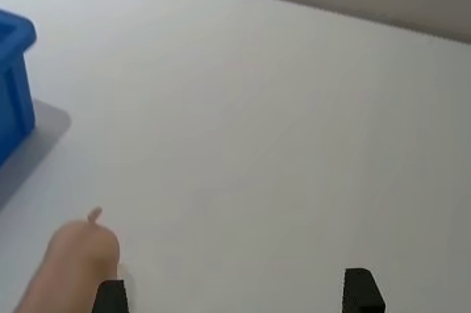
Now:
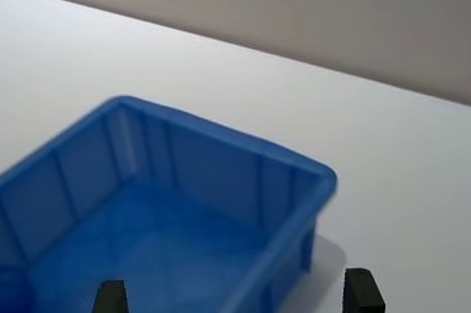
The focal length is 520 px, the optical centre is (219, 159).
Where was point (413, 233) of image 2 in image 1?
[142, 95]
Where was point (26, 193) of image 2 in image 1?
out of view
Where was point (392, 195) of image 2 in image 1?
[126, 64]
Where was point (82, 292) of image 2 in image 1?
out of view
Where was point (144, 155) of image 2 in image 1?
out of view
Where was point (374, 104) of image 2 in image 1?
out of view
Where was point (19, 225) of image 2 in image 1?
out of view
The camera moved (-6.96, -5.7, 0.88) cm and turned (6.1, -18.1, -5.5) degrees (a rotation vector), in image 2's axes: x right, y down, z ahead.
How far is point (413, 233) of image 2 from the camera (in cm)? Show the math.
Match in image 1: (142, 95)
Lens distortion: small
Without the rotation = (142, 95) rotated by (-6.1, 18.1, 5.5) degrees = (311, 152)
Parallax in x = 311 - 413 = -102 px
Pixels from centre = 311 - 219 = 92 px
Depth = (focal length * move right - pixels from centre * move ahead) / parallax = (520 * (-6.96) - 92 * 0.88) / (-102) = (-3619.2 - 80.96) / (-102) = -3700.16 / (-102) = 36.3 cm
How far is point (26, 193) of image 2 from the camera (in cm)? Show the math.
Match in image 1: out of view, so can't triangulate
Depth by eye ≈ 33.0 cm
